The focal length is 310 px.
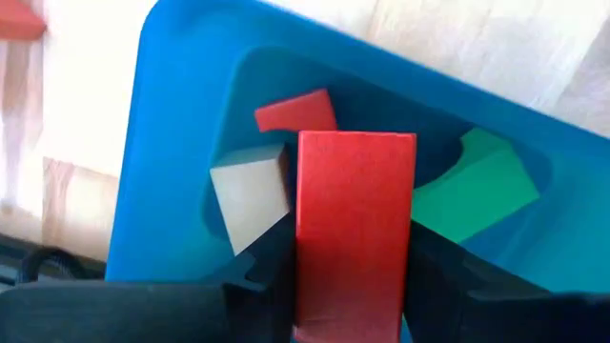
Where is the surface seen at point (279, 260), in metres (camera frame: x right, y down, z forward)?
(-0.006, 0.019, 0.069)

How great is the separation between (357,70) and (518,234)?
12.6 centimetres

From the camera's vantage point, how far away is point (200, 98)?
0.144m

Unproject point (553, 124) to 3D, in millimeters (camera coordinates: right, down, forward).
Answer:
(118, -24, 146)

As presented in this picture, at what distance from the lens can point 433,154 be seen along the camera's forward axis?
0.503 ft

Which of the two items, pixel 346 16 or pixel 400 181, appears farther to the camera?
pixel 346 16

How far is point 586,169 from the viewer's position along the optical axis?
0.502 ft

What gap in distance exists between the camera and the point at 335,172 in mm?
79

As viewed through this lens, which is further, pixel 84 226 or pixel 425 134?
pixel 84 226

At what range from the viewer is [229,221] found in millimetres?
132

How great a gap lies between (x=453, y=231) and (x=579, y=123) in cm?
8.1

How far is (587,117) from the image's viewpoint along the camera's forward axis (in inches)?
5.70

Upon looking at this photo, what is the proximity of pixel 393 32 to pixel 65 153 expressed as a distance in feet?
0.576

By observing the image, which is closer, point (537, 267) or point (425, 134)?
point (425, 134)

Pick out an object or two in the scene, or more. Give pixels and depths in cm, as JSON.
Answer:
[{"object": "red bar block", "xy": [355, 219], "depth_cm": 8.0}, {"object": "green block", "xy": [473, 191], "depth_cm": 13.7}, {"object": "pale block", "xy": [250, 194], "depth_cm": 12.8}]

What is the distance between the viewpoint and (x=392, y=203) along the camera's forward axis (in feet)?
0.257

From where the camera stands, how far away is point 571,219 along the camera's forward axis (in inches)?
6.43

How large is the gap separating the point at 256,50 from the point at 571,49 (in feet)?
0.458
